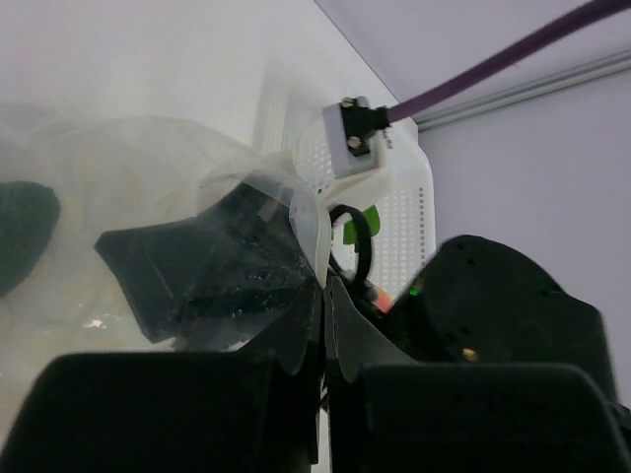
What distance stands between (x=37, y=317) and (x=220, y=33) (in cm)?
35.0

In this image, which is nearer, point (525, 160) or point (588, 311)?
point (588, 311)

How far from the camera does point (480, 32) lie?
2.264 ft

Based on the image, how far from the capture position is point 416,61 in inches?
30.31

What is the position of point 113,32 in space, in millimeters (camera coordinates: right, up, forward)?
(-180, 179, 332)

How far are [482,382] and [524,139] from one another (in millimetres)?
909

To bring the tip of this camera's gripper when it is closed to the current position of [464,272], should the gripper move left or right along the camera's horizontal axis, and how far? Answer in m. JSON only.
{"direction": "right", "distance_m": 0.044}

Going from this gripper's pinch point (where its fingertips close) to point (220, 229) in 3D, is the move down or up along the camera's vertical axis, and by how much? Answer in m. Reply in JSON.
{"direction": "up", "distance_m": 0.023}

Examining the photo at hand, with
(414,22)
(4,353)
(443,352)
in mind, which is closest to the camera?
(443,352)

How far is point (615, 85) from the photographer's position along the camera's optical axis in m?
0.731

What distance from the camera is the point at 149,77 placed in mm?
354

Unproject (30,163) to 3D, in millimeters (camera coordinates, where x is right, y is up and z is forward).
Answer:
(-203, 52, 266)

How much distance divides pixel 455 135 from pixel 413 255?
44.4cm

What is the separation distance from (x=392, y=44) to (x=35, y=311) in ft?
2.342

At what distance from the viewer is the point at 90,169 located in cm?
29.2

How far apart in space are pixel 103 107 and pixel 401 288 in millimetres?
452

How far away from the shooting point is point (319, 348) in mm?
86

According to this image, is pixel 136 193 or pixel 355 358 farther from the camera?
pixel 136 193

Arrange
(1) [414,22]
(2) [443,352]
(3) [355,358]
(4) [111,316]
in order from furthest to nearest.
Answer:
1. (1) [414,22]
2. (4) [111,316]
3. (2) [443,352]
4. (3) [355,358]

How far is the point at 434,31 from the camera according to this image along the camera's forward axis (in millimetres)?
695

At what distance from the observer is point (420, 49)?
738mm

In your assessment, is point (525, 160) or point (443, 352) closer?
point (443, 352)

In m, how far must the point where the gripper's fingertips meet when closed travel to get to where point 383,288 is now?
0.460

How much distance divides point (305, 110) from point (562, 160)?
541 mm

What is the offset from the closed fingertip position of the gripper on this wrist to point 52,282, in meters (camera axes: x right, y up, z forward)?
(-0.181, -0.011, 0.108)

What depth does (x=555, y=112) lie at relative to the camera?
0.784m

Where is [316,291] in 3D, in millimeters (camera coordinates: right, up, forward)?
(-1, -17, 124)
